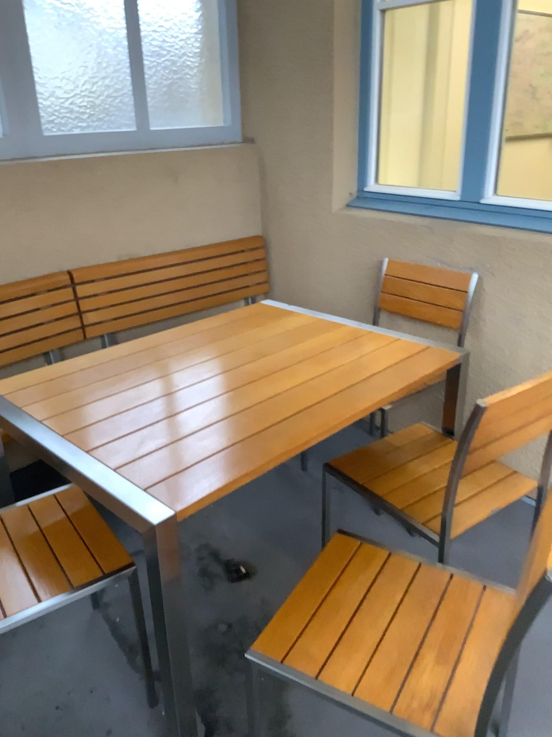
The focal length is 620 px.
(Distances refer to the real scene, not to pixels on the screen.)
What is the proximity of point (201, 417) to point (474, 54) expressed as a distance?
5.74 feet

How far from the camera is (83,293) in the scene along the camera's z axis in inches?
106

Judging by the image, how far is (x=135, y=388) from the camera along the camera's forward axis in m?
1.71

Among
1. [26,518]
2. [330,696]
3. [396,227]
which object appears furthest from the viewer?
[396,227]

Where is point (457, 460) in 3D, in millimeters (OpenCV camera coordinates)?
(473, 260, 1599)

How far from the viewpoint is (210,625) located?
1863 mm

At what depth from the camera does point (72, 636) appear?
6.03 feet

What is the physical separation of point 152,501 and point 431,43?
2910 millimetres

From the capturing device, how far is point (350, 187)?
283 cm

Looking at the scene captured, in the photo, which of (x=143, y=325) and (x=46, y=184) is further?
(x=143, y=325)

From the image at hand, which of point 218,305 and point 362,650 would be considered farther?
point 218,305

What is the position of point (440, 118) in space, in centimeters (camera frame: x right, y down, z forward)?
(86, -127, 323)

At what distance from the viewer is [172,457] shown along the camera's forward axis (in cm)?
137

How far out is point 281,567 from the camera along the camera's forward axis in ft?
6.84

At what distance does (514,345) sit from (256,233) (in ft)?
5.06

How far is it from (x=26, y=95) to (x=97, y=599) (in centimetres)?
197

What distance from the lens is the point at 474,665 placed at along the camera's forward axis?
1.17m

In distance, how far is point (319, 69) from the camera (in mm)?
2752

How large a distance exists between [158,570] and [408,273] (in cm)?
160

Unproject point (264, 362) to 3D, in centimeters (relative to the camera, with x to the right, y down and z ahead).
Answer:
(-3, 1, 186)

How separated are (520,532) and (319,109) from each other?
1986 millimetres

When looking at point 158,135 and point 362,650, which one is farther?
point 158,135

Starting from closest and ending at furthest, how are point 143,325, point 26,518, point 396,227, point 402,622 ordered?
point 402,622, point 26,518, point 396,227, point 143,325
